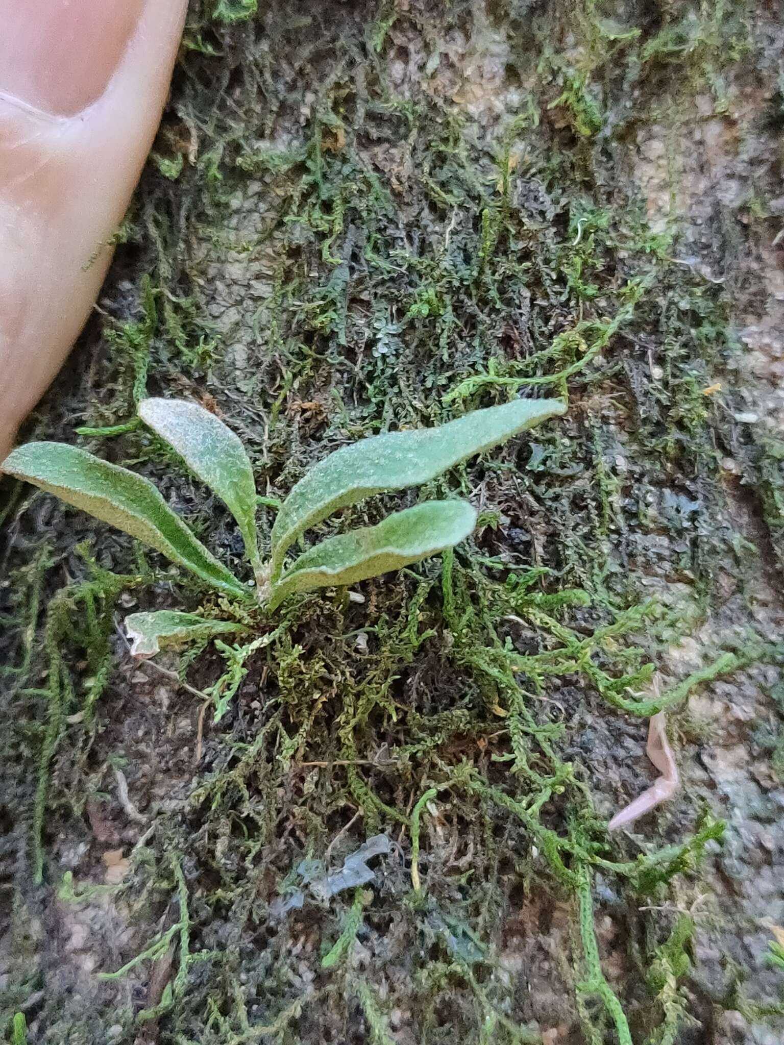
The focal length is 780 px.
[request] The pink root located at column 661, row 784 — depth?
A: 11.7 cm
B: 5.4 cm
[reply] B
